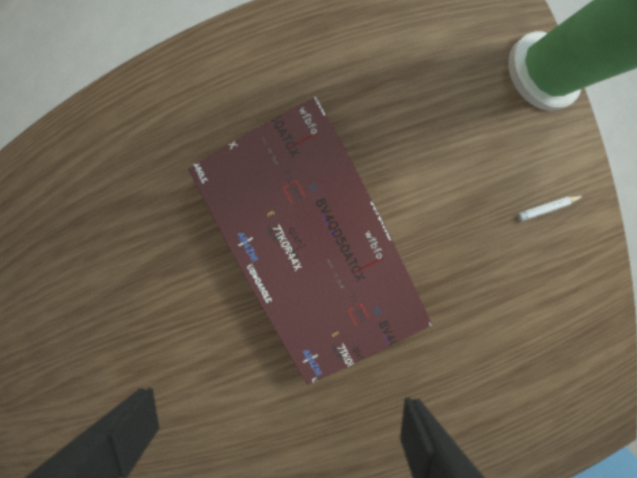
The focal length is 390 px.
Input: If you measured straight from the box near (310, 242) to the pencil near (546, 208) with a ruler, what would you get?
A. 22.6 in B. 15.1 in C. 33.8 in D. 10.1 in
Output: D.
Input: i need the depth for the pencil near (546, 208)
A. 29.5 in B. 14.6 in
Output: B.
Input: Given pixel (163, 401) and pixel (105, 27), return the one farther from the camera.
A. pixel (105, 27) B. pixel (163, 401)
Output: A.
Input: What is the distance between pixel (105, 27) and pixel (323, 200), measured point to point?
A. 43.7 in B. 63.4 in
Output: A.
Input: In this picture, how far from the camera is the box near (310, 242)?
A. 6.7 in B. 14.1 in
Output: B.
Input: distance camera pixel (590, 355)
A. 15.5 in B. 29.4 in C. 55.9 in D. 106.2 in
Output: A.
Input: Pixel (30, 447) to pixel (242, 238), how far?
A. 9.4 in B. 4.3 in C. 2.0 in D. 20.4 in
Output: D.
